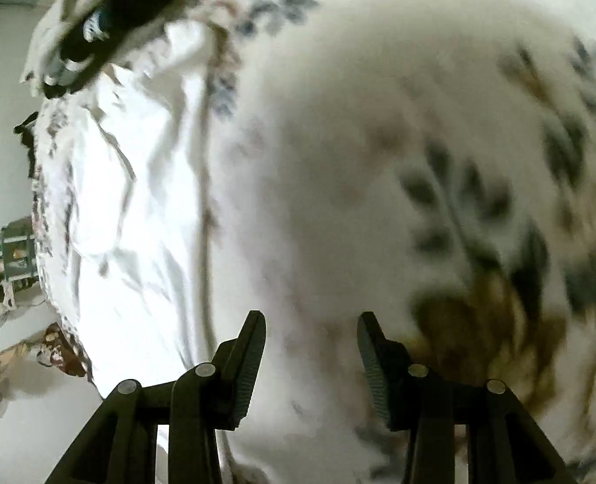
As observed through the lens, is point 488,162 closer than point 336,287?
Yes

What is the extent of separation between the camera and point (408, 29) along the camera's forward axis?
124mm

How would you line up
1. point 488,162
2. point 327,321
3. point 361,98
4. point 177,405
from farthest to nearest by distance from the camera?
point 327,321 → point 361,98 → point 488,162 → point 177,405

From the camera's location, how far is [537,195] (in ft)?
0.351

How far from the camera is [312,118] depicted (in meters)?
0.166

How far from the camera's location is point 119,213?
20.6 cm

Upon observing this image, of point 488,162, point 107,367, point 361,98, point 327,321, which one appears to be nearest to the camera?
point 488,162

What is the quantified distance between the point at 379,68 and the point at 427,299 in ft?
0.483

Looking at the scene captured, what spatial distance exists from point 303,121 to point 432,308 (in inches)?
5.74

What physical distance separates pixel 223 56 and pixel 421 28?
0.164 meters

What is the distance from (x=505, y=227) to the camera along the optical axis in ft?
0.394

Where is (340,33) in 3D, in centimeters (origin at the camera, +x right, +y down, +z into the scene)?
(2.8, -14.6, 14.6)

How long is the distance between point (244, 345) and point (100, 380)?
423 millimetres

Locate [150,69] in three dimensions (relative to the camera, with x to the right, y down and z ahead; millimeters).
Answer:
(-127, -147, 170)

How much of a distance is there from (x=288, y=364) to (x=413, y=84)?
21.6cm

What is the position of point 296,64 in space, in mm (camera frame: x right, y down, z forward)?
(-2, -127, 164)

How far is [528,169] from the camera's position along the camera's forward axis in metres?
0.107

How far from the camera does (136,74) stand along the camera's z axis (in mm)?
181

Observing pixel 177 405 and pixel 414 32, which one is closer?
pixel 177 405

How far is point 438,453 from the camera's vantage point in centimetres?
3.9

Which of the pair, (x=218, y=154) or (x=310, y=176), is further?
(x=218, y=154)

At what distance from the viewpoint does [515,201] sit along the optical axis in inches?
4.51

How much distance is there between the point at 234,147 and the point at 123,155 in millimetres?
107
